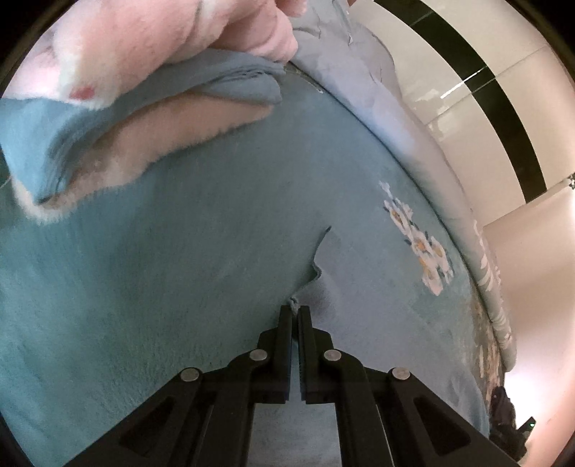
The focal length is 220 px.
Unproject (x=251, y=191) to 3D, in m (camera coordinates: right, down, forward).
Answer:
(-0.027, -0.042, 0.147)

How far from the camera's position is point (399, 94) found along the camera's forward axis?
834mm

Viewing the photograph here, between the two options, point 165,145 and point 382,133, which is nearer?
point 165,145

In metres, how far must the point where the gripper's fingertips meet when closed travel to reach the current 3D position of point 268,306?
0.017

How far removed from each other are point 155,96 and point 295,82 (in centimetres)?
32.5

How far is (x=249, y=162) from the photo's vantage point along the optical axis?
15.7 cm

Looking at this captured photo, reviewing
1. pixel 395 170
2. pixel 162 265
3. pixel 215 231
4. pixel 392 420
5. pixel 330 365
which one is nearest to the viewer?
pixel 392 420

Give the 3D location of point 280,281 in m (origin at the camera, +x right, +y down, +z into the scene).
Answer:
(-0.006, 0.017, 0.131)

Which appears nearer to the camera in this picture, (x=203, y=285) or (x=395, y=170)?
(x=203, y=285)

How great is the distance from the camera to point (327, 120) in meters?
0.280

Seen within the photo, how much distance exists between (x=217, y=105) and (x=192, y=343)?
0.132 m

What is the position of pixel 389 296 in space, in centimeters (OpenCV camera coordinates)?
(9.4, 4.2, 19.4)

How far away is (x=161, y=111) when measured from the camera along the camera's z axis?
76 millimetres

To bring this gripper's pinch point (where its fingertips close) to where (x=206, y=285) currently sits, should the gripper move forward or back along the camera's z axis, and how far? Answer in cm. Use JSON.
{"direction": "back", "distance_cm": 2.7}

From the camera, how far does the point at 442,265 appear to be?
0.324 meters

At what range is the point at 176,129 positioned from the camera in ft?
0.308

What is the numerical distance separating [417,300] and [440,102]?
1626 millimetres

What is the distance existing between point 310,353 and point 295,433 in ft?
0.207

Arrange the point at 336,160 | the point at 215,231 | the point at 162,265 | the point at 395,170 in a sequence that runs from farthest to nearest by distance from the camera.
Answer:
1. the point at 395,170
2. the point at 336,160
3. the point at 215,231
4. the point at 162,265

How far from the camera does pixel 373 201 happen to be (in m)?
0.254

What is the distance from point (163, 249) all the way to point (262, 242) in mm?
59

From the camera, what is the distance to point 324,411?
0.108 m

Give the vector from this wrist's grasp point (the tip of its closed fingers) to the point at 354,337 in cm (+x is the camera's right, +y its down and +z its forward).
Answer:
(4.6, 2.7, 1.7)

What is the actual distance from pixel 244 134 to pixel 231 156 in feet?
0.117

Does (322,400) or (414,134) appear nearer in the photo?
(322,400)

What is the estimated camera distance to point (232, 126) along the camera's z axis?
0.144 meters

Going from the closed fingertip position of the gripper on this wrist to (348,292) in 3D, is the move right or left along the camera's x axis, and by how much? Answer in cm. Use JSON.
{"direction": "right", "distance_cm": 4.4}
